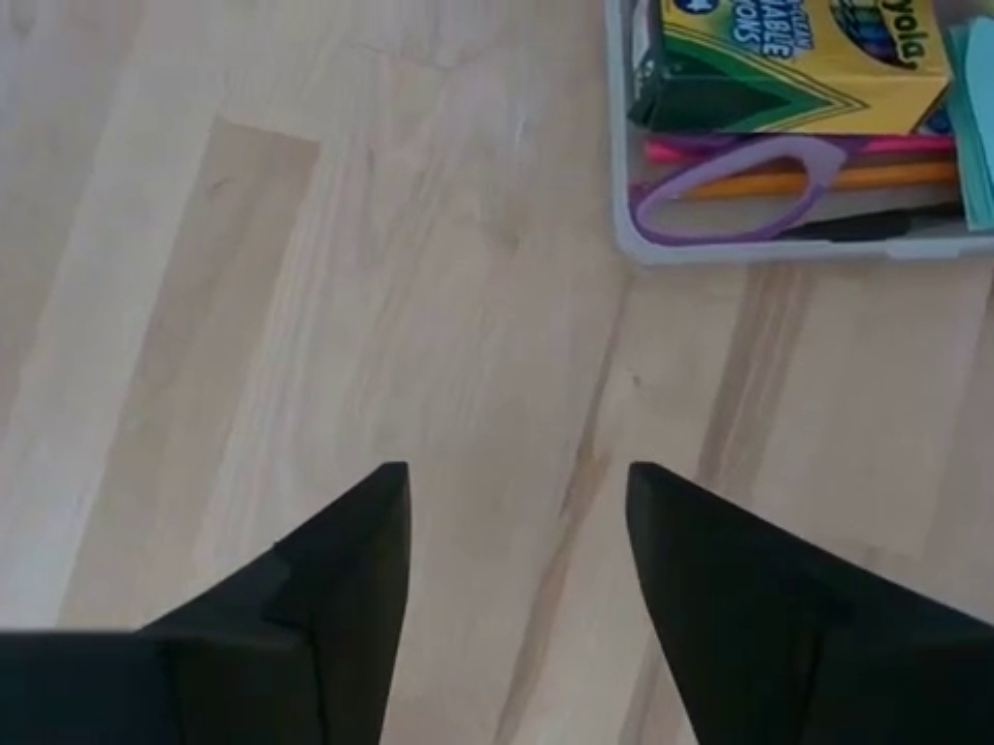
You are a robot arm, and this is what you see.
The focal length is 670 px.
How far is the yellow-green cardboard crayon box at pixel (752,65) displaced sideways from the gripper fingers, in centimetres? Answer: Approximately 8.9 centimetres right.
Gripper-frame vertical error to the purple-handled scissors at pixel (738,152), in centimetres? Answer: Shift 5.0 centimetres up.
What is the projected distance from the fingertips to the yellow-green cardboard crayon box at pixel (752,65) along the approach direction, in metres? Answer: Still 0.155 metres.
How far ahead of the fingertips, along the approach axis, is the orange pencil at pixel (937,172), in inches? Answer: Around 6.9 inches to go.
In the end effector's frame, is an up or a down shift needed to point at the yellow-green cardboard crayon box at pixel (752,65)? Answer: You'd move up.
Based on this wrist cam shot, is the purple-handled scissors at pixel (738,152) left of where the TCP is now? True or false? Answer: false
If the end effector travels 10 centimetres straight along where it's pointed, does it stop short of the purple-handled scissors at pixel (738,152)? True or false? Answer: true
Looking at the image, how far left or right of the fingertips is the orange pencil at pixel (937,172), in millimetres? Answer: Just about 176 millimetres right.
